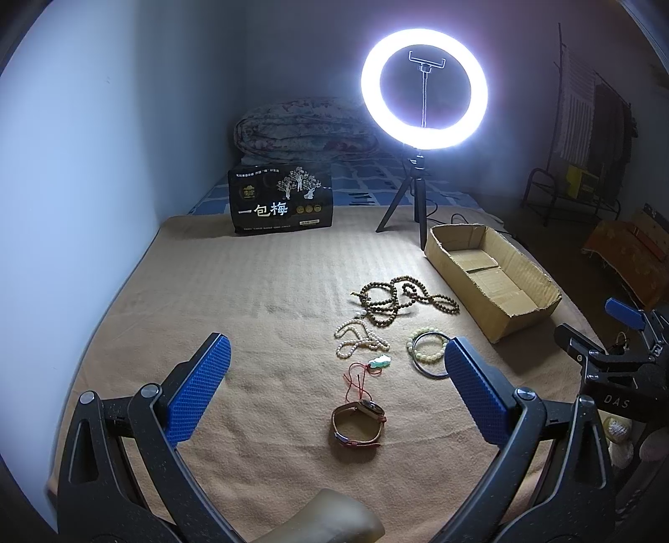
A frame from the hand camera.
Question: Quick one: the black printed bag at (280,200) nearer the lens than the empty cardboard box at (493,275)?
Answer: no

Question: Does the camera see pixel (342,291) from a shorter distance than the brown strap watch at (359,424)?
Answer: no

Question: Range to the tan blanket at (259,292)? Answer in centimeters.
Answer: 42.2 centimeters

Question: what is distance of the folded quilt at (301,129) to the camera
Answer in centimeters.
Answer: 110.0 centimeters

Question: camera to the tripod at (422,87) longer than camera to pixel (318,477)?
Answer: yes

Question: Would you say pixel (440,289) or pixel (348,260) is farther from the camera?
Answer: pixel (348,260)

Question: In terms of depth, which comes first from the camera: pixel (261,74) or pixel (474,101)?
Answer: pixel (474,101)

